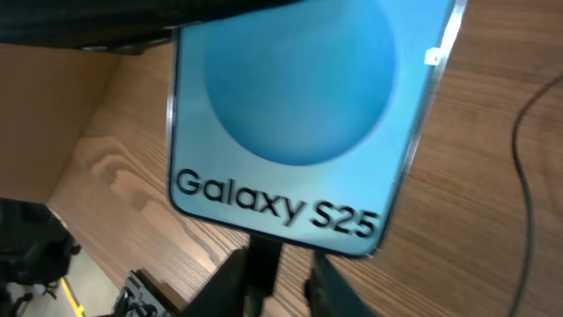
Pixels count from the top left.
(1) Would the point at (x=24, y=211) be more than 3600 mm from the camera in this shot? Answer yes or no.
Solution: No.
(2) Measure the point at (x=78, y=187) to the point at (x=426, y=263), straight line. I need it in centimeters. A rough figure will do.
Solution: 74 cm.
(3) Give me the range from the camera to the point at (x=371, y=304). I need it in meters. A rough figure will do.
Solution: 0.35 m.
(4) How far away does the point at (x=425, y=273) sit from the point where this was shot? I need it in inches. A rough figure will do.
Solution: 13 in.
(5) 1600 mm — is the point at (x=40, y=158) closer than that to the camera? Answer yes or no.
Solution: Yes.
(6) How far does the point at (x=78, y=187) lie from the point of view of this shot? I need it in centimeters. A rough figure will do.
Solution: 68 cm.
